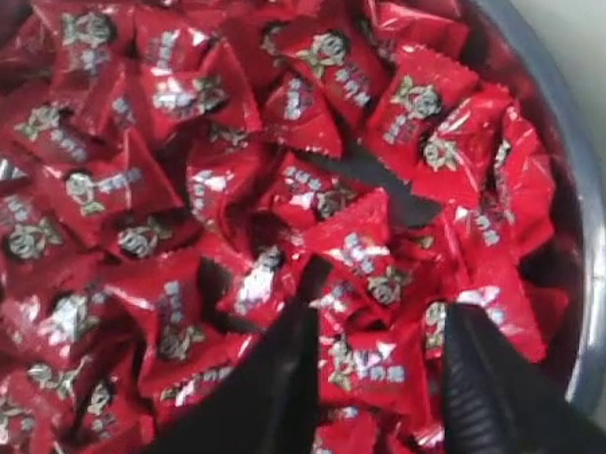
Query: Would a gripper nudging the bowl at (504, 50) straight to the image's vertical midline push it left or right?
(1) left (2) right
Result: (1) left
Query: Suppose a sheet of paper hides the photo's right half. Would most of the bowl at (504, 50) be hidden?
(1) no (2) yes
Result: (2) yes
